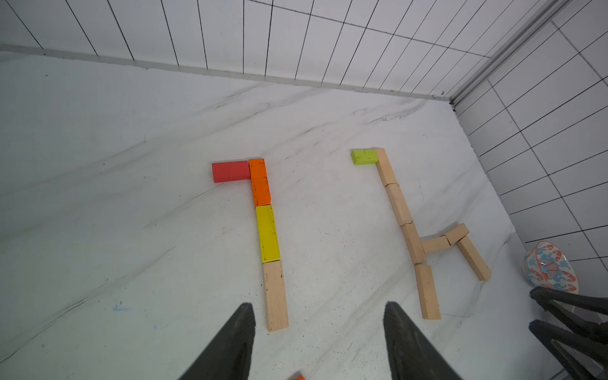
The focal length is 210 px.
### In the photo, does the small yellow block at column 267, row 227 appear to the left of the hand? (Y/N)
Y

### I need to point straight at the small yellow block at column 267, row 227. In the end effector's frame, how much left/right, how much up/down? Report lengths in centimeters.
The in-plane displacement from the gripper axis to the small yellow block at column 267, row 227 amounts to 7.8 centimeters to the left and 12.2 centimeters down.

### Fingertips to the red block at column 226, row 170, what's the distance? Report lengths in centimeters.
Straight-line range from the fingertips to the red block at column 226, row 170: 32.4 centimeters.

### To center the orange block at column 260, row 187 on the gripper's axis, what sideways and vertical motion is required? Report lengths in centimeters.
In the tool frame, pointing the fingers straight at the orange block at column 260, row 187 calls for a shift of 9.4 centimeters to the left and 7.7 centimeters down.

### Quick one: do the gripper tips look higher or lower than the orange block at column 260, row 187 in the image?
In the image, the gripper tips appear lower than the orange block at column 260, row 187.

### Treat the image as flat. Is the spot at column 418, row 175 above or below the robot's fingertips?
The spot at column 418, row 175 appears above the robot's fingertips in the image.

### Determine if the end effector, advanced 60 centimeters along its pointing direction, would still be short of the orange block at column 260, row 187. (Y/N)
N

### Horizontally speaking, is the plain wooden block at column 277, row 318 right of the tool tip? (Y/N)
N

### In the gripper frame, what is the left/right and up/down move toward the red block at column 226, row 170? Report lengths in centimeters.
To center the red block at column 226, row 170 on the tool axis, the gripper moves 15.1 centimeters to the left and 5.0 centimeters down.

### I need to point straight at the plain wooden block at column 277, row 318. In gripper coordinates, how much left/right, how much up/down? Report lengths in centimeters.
The sideways and vertical offset from the gripper's axis to the plain wooden block at column 277, row 318 is 5.4 centimeters to the left and 20.6 centimeters down.

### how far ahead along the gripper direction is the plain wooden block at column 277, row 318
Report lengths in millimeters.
In the pointing direction, the distance still to close between the jaws and the plain wooden block at column 277, row 318 is 135 millimeters.

